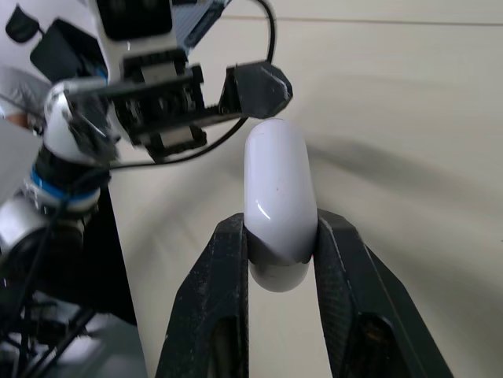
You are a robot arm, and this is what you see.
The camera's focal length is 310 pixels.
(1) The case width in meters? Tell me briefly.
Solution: About 0.020 metres, judging by the image.
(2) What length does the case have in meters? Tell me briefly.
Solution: My estimate is 0.058 metres.
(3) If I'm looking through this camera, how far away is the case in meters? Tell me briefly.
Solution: Around 0.084 metres.
